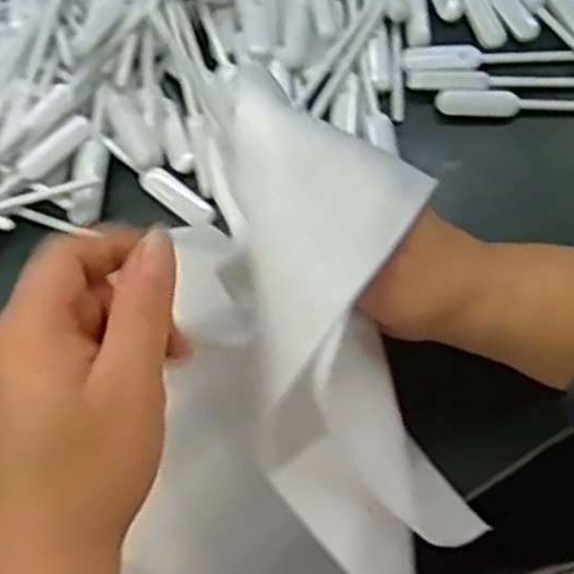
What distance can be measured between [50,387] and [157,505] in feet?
0.510

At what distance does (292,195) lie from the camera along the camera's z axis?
1.090ft

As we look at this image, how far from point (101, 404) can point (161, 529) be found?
15.3 centimetres

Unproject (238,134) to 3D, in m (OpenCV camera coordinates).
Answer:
(-0.020, -0.063, 0.343)

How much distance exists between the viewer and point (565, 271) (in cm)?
36.0

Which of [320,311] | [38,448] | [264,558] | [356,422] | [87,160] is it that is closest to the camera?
[38,448]

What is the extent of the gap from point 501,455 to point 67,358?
0.719ft

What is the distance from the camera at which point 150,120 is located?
45.2cm

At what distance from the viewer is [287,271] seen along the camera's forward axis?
32.8cm

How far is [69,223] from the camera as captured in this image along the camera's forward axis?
17.87 inches

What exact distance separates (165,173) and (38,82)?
0.084 metres

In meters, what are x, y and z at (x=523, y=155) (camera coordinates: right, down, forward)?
(0.130, -0.072, 0.454)

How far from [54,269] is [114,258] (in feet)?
0.087

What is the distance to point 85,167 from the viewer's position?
45.1 centimetres

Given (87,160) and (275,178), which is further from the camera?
(87,160)

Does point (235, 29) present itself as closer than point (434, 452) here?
No

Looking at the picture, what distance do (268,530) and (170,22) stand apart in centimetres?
26.4

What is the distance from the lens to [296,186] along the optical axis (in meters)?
0.333

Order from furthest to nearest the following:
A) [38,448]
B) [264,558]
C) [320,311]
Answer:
[264,558] > [320,311] > [38,448]

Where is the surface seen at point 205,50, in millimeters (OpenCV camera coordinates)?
(-46, -132, 463)

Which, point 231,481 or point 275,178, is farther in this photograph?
point 231,481

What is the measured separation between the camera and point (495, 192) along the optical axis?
45.4 centimetres

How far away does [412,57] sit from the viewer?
466 millimetres
